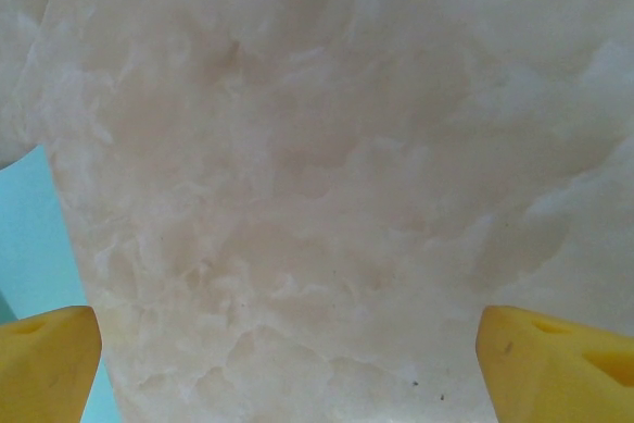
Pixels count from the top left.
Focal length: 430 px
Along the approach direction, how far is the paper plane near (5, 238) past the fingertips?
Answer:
In the pointing direction, the distance still to close between the jaws and the paper plane near (5, 238) is 155 mm.
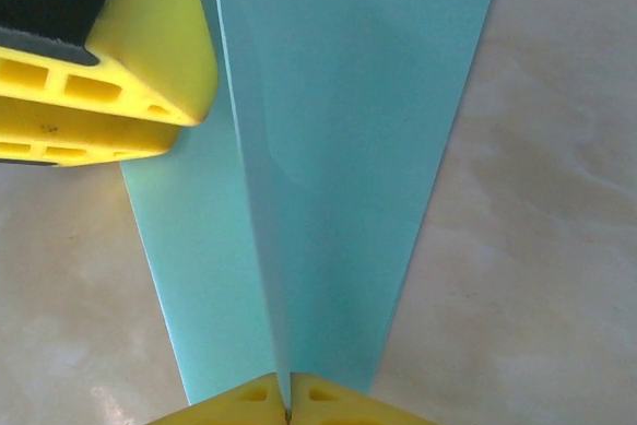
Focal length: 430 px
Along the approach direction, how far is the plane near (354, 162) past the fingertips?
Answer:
In the pointing direction, the distance still to close between the jaws and the plane near (354, 162) is 43 mm.
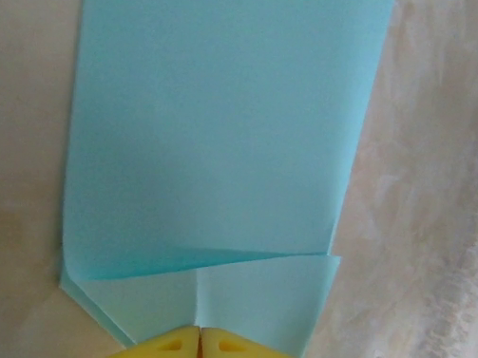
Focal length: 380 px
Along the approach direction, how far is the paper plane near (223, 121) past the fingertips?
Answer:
In the pointing direction, the distance still to close between the jaws and the paper plane near (223, 121) is 20 mm.
